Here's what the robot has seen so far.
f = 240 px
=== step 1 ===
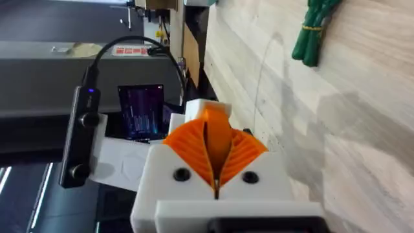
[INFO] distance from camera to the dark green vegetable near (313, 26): 0.27 m
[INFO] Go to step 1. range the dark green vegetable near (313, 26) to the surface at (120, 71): 3.00 m
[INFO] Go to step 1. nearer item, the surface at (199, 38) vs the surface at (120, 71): The surface at (199, 38)
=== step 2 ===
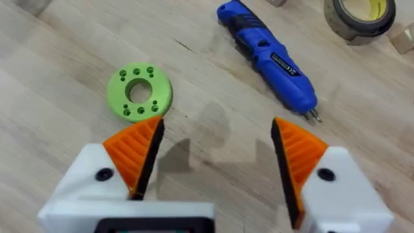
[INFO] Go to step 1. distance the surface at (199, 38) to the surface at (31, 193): 4.37 m
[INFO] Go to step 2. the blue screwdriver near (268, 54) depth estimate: 0.34 m
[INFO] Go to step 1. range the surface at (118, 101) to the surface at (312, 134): 3.11 m
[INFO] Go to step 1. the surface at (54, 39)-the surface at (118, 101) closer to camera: The surface at (118, 101)
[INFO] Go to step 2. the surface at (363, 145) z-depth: 0.36 m
